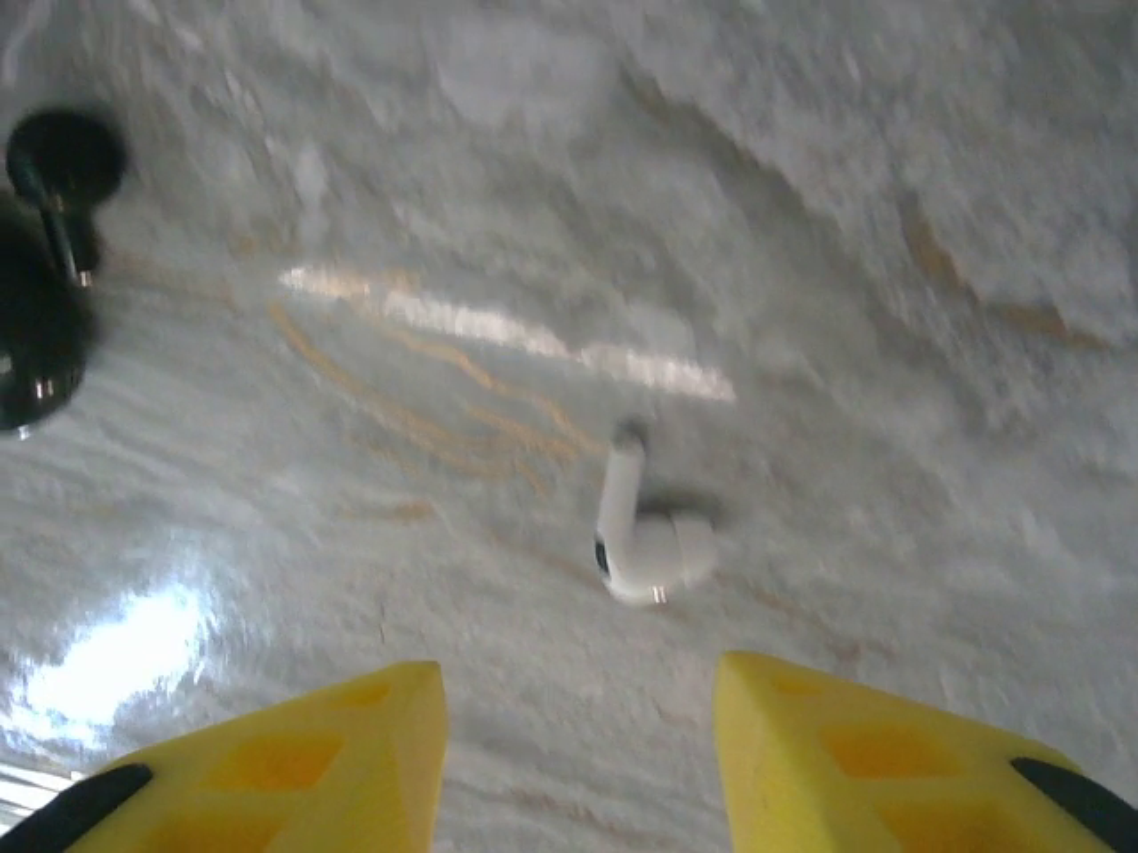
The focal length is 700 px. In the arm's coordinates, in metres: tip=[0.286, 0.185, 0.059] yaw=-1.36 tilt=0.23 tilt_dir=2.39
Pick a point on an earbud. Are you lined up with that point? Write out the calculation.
Earbud: at (653, 555)
Spot straight below the gripper: (623, 485)
Gap right in the picture: about 0.006 m
Gap up in the picture: about -0.015 m
Picture right, in the arm's axes = (cos(yaw), sin(yaw)) = (cos(-1.36), sin(-1.36)) = (0.209, -0.978)
Picture up, in the arm's axes = (-sin(yaw), cos(yaw)) = (0.978, 0.209)
Move = gap right * picture right + gap up * picture up = 0.006 * (0.209, -0.978) + (-0.015) * (0.978, 0.209) = (-0.013, -0.009) m
New position = tip + move = (0.286, 0.185) + (-0.013, -0.009) = (0.273, 0.176) m
Distance to move = sqrt((-0.013)^2 + (-0.009)^2) = 0.016 m
Lined up (within 0.02 m)? 0.016 < 0.02, so yes
